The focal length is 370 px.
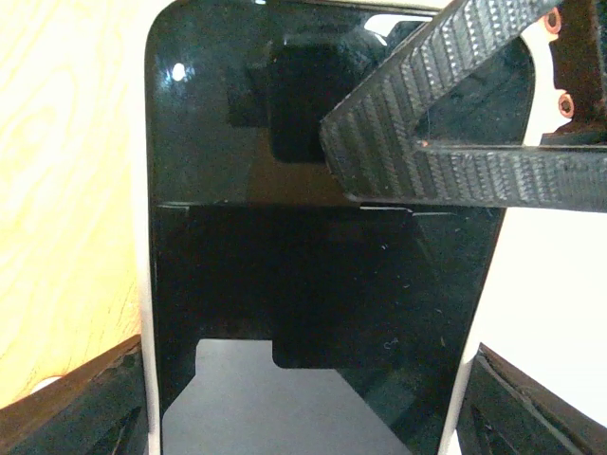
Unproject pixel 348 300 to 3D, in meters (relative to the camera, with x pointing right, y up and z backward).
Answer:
(0.010, -0.017, -0.084)

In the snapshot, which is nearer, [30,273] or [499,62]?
[499,62]

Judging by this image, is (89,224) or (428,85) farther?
(89,224)

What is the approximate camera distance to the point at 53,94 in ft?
0.642

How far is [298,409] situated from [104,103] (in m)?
0.200

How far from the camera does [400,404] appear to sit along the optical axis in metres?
0.093

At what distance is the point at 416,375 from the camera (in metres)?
0.088

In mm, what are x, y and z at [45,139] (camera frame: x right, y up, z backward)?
(-142, 48, -203)

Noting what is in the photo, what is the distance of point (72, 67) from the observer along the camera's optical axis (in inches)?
7.68

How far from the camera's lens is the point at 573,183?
59 millimetres

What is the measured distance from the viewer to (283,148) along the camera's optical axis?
7.4 cm

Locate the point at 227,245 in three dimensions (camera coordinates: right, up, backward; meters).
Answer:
(-0.016, -0.004, -0.079)

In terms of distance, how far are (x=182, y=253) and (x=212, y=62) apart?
0.039 metres

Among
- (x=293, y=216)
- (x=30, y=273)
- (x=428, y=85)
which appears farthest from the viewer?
(x=30, y=273)

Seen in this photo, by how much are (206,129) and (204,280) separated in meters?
0.032

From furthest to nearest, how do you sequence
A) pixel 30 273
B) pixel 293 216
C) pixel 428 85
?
pixel 30 273 > pixel 293 216 > pixel 428 85

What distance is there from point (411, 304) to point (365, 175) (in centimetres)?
3.4

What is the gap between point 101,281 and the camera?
259 millimetres

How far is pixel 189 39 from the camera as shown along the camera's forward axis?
67 millimetres

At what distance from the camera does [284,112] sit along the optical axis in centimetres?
7.1

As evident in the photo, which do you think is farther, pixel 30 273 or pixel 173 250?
pixel 30 273

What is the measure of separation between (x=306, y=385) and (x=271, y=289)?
2.8cm
